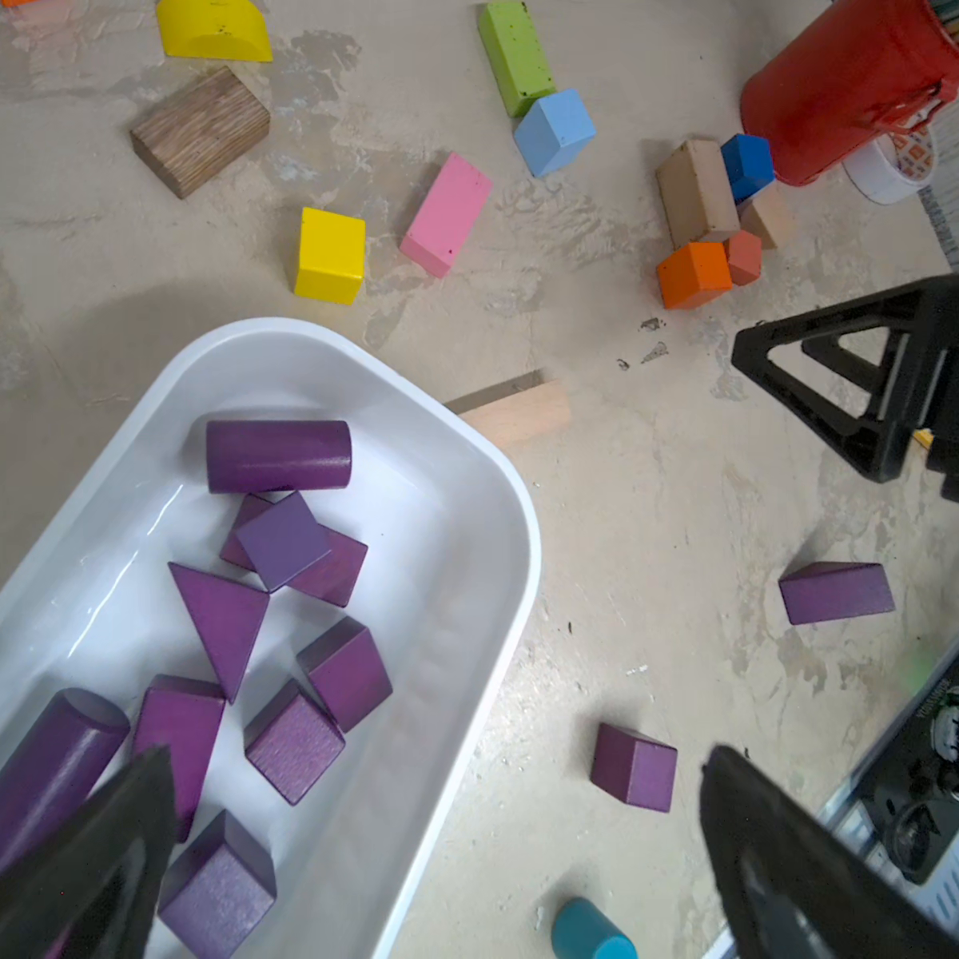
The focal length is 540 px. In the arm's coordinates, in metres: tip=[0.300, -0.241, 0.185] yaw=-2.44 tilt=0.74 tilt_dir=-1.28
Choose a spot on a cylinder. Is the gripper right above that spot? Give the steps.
Cylinder: at (261, 454)
Going straight down, the gripper lands at: (331, 662)
Offset right in the picture ≈ -0.031 m
Offset up in the picture ≈ 0.078 m
Picture right, in the arm's axes = (cos(yaw), sin(yaw)) = (cos(-2.44), sin(-2.44)) = (-0.764, -0.645)
Picture up, in the arm's axes = (-sin(yaw), cos(yaw)) = (0.645, -0.764)
Move = offset right * picture right + offset up * picture up = -0.031 * (-0.764, -0.645) + 0.078 * (0.645, -0.764) = (0.074, -0.040) m
Target = tip + move = (0.300, -0.241) + (0.074, -0.040) = (0.374, -0.281) m
Distance to move = sqrt(0.074^2 + (-0.040)^2) = 0.084 m
Lined up (within 0.02 m)? 0.084 >= 0.02, so no
